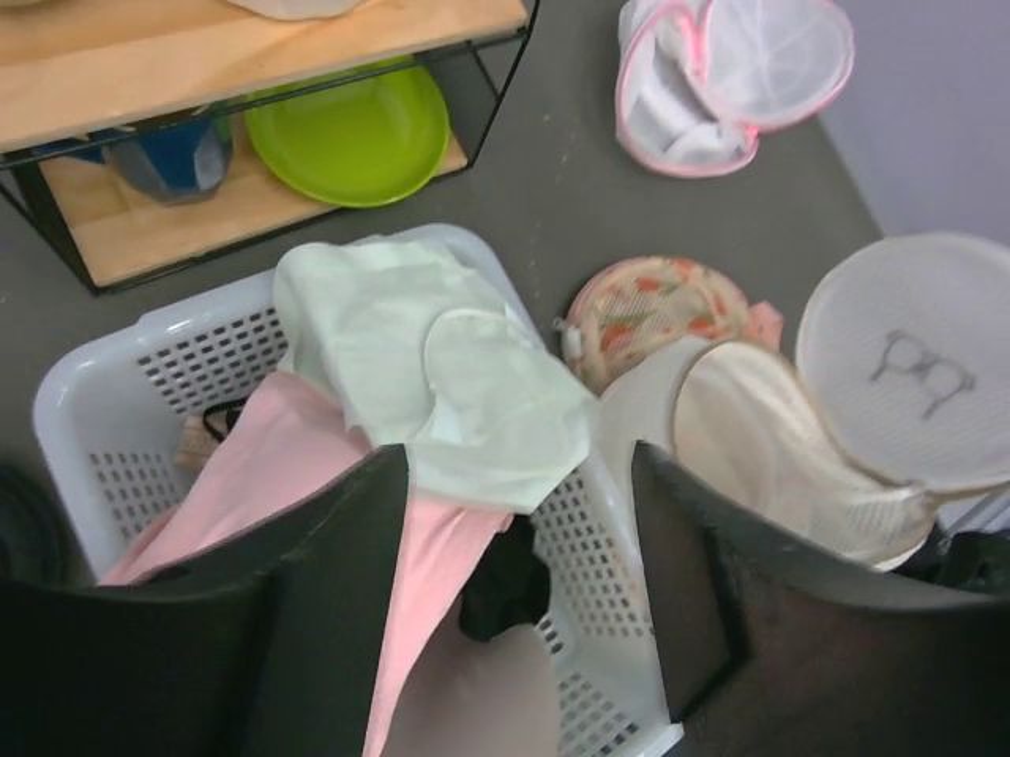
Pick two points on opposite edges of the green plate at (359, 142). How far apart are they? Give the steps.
Physical size ≈ 14.3 cm
Opposite edges: (271, 168), (448, 122)
Apparent size = √((448 − 271)² + (168 − 122)²) = 183 px
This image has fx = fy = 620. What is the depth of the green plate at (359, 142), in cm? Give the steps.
Distance from the camera = focal length × physical size ÷ apparent size = 620 × 14.3 ÷ 183 = 48.4 cm
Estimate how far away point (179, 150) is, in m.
0.357
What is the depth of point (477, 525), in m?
0.323
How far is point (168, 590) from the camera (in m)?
0.061
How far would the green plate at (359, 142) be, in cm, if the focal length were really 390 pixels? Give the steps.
Distance from the camera = focal length × physical size ÷ apparent size = 390 × 14.3 ÷ 183 = 30.5 cm
